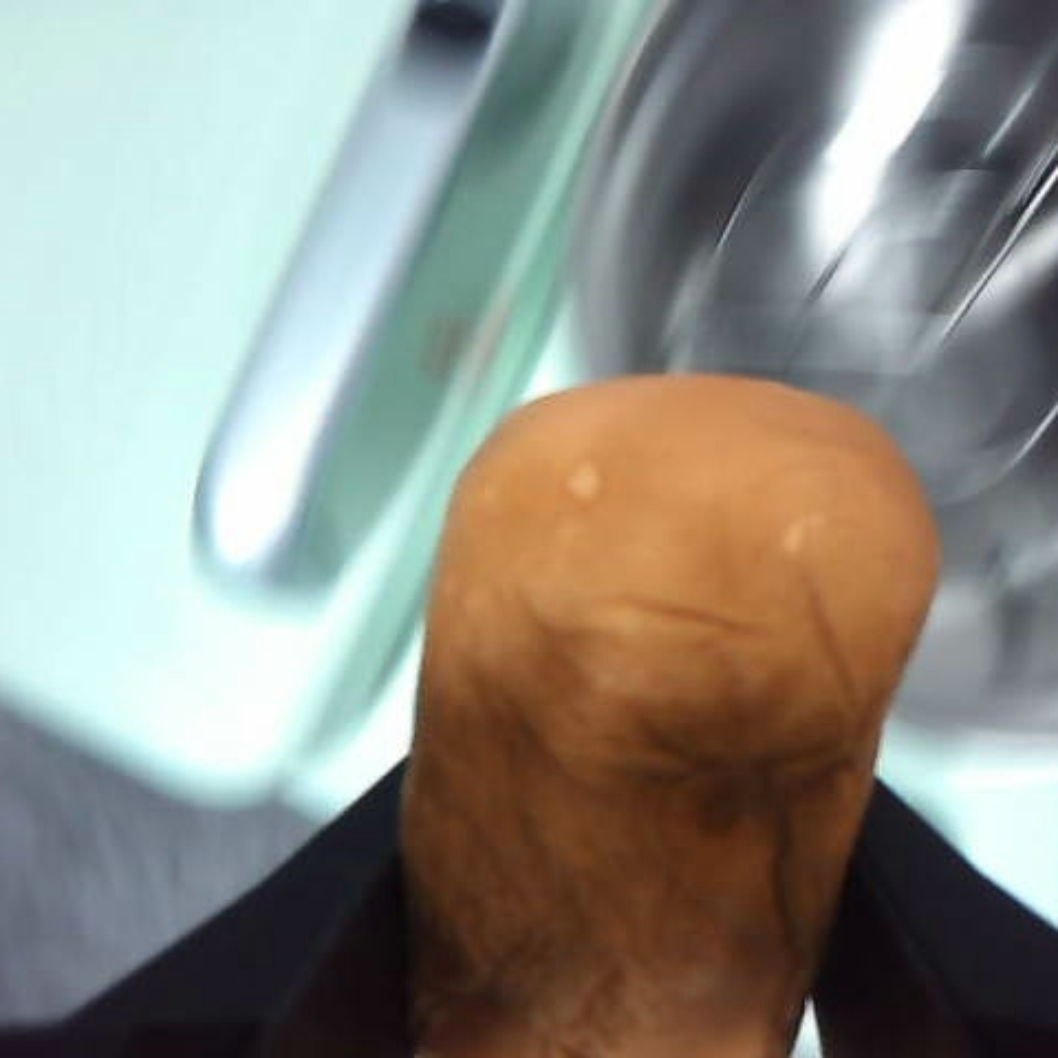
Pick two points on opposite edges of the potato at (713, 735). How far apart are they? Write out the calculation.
Actual span: about 3.9 cm
Edges: (420, 696), (874, 757)
Span in the image = sqrt((874 - 420)^2 + (757 - 696)^2) = 458 px
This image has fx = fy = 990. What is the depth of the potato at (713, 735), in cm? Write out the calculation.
Depth = focal length * actual span / span in the image = 990 * 3.9 / 458 = 8.4 cm
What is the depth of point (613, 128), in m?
0.161
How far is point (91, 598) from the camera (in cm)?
23.0
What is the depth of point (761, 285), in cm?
23.3
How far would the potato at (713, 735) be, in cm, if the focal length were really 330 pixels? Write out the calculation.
Depth = focal length * actual span / span in the image = 330 * 3.9 / 458 = 2.8 cm
